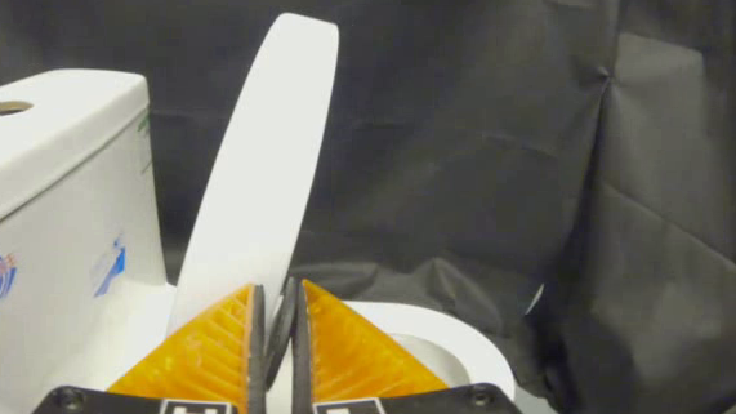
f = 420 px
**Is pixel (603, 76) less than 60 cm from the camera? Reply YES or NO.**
NO.

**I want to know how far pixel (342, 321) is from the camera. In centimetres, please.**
It's 12.7 cm away.

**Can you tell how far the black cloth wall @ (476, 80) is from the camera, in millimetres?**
Estimated at 928 mm.

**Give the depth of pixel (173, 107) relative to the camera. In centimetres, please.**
Looks like 82.2 cm.

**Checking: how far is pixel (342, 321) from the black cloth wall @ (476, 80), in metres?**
~0.924 m

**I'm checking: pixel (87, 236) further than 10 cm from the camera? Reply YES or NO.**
YES.

